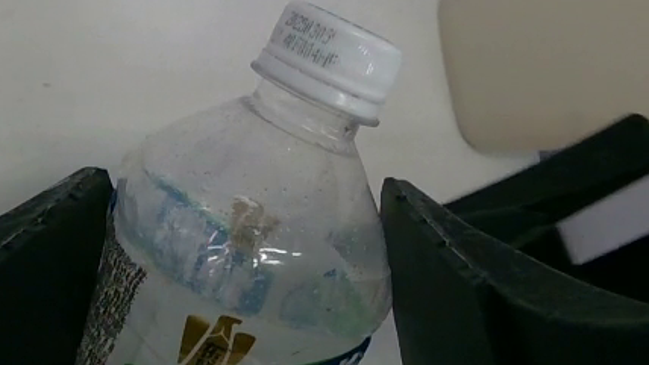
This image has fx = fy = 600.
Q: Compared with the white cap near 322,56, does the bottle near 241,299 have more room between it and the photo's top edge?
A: yes
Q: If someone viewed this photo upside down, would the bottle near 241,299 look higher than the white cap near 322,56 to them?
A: yes
